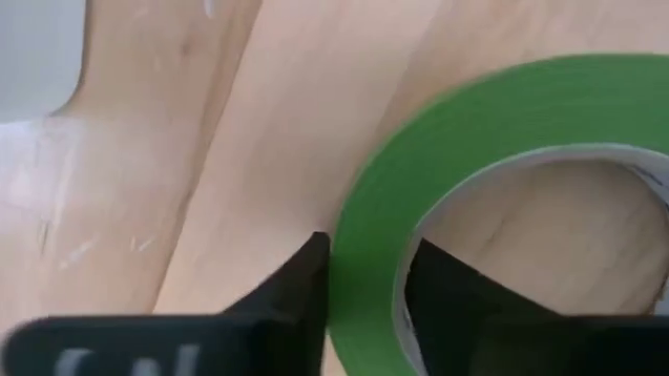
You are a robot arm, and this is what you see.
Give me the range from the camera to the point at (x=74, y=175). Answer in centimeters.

Estimated at 12.3cm.

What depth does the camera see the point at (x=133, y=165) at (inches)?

Its depth is about 4.7in.

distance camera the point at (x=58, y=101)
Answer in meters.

That's 0.114m.

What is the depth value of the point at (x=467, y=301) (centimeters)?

Looks like 6.4cm.

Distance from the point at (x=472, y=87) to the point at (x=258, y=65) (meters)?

Somewhere around 0.061m.

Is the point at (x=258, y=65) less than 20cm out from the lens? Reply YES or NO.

YES

